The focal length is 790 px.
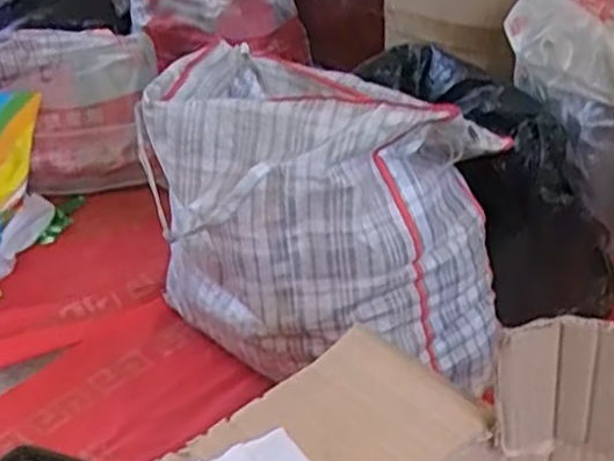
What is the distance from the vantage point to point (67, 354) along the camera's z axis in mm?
1297

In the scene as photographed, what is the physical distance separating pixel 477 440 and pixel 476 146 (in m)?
0.461

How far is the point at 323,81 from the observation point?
4.029 ft

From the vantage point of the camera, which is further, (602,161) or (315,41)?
(315,41)

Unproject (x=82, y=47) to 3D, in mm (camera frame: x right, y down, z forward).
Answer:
(-487, -399, 1712)

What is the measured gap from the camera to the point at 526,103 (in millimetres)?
1400

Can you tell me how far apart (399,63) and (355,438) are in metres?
1.006

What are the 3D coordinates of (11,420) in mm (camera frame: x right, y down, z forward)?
(-436, 280, 1155)

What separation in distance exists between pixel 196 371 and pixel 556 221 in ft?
1.950

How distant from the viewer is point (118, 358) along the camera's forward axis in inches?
50.51

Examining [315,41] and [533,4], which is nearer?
[533,4]

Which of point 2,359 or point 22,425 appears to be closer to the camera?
point 22,425

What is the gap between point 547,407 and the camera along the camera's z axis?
61.7 cm

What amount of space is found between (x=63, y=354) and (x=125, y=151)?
519mm

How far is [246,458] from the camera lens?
599mm

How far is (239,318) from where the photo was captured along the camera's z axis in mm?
1052

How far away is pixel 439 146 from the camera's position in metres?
1.035

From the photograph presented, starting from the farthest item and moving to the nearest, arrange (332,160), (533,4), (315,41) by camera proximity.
(315,41) > (533,4) > (332,160)

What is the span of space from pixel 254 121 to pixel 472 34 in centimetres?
86.7

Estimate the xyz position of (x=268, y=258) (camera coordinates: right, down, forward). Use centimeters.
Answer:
(-4.7, 3.4, 96.5)

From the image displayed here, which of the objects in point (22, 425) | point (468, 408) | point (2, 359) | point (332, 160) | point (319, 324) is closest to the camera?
point (468, 408)

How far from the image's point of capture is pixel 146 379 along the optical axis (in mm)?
1263

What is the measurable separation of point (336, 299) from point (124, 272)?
0.597 m
